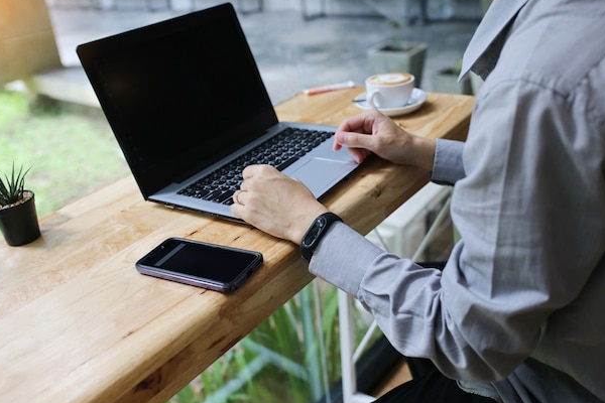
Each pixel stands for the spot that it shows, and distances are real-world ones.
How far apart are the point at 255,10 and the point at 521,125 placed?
1.22m

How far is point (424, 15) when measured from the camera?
10.6ft

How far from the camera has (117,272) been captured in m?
0.79

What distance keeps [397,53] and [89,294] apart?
5.96 ft

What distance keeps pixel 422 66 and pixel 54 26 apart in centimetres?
164

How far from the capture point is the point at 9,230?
2.88 ft

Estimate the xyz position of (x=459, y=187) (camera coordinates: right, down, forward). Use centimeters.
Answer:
(17, -1, 62)

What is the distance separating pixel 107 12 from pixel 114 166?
1.09 ft

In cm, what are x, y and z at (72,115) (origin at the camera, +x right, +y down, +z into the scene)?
(-47, -18, 120)

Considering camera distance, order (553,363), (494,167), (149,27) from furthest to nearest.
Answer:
(149,27) → (553,363) → (494,167)

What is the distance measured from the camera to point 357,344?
6.08ft

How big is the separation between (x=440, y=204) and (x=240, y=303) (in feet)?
5.09

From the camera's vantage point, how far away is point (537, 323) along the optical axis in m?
0.61

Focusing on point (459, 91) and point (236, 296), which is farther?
point (459, 91)

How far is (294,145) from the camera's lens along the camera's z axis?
1110mm

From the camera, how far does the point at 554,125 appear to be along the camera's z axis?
21.3 inches

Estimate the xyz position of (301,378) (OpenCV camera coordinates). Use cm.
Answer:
(0, 51, 168)

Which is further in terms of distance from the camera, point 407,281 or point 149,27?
point 149,27

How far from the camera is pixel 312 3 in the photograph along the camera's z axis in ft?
7.97

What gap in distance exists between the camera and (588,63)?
0.54m

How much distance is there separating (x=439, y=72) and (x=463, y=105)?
1.27 meters

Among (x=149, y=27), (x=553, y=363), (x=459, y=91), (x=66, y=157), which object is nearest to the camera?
(x=553, y=363)

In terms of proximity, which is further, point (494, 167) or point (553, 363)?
point (553, 363)
